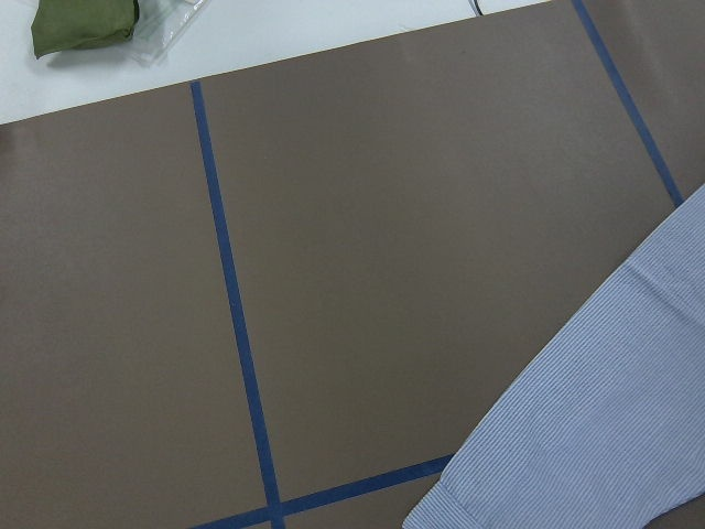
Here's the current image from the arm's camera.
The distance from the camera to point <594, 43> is 511 millimetres.
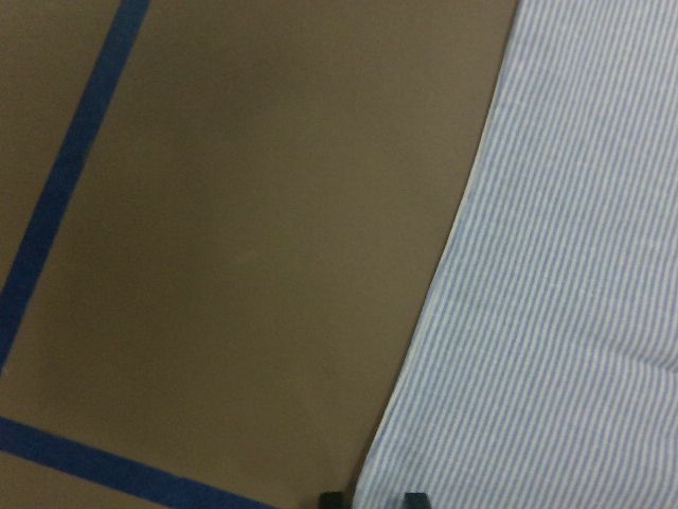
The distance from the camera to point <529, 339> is 160 millimetres.
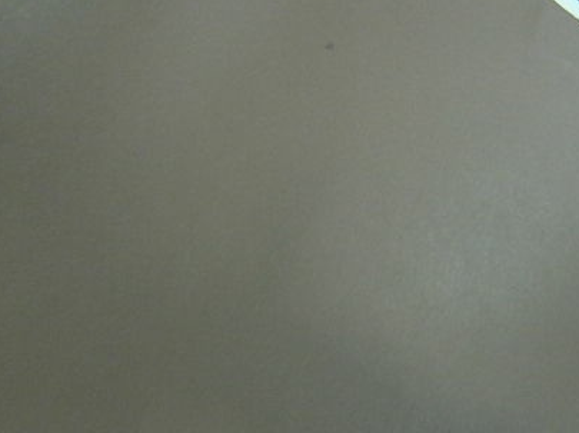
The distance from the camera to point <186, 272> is 221 millimetres.
